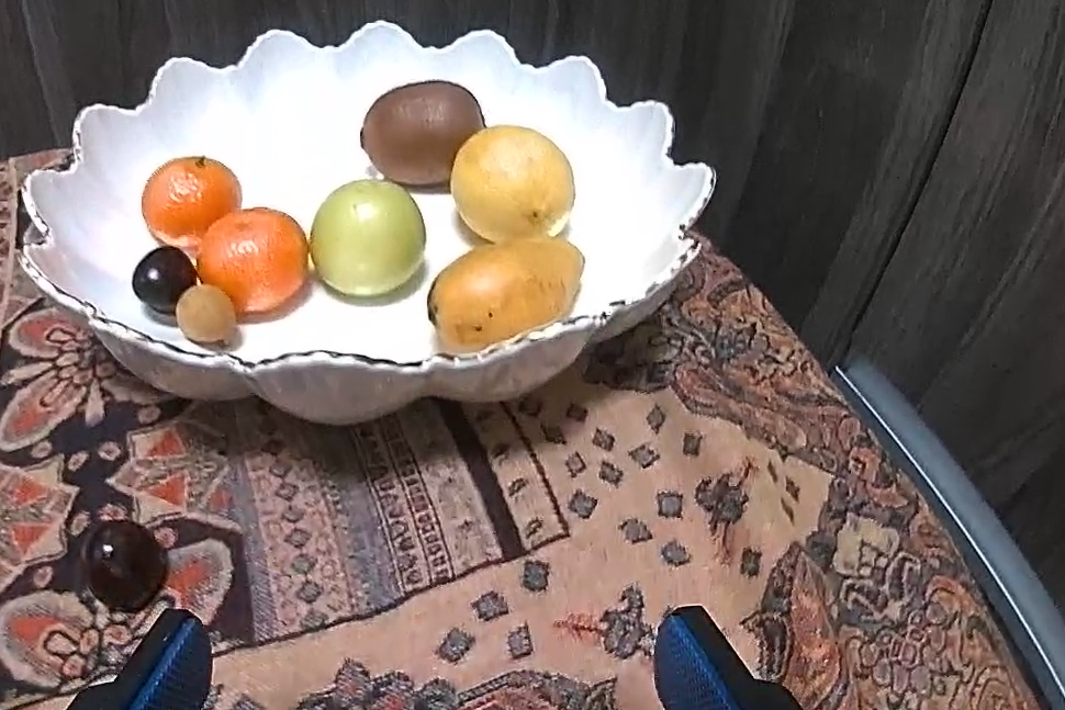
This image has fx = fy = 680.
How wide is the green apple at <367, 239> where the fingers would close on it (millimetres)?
46mm
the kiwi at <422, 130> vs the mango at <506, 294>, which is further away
the kiwi
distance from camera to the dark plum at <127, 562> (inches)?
7.3in
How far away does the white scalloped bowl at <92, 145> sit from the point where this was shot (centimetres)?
27.0cm
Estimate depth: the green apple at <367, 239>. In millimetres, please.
252mm
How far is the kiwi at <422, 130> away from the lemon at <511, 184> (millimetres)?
68mm
